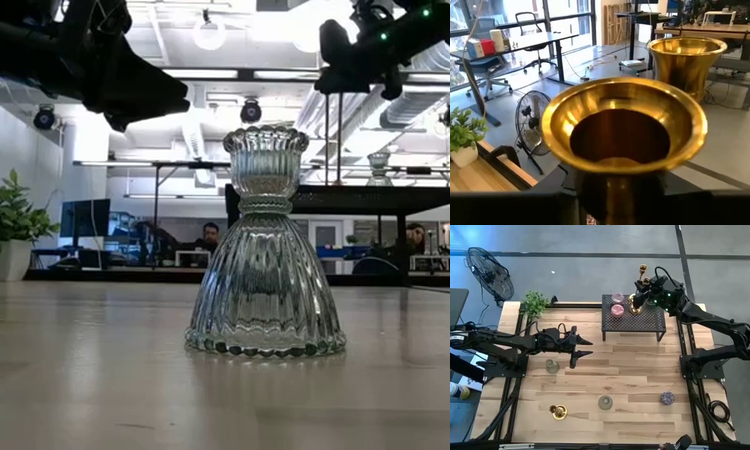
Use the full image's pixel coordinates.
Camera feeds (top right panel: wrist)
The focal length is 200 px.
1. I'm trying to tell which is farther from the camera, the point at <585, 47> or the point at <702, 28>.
The point at <585, 47>.
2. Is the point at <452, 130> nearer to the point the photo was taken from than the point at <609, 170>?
No.
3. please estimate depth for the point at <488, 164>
~0.55 m.
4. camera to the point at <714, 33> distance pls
~2.33 m.
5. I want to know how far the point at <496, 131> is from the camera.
~2.17 m.
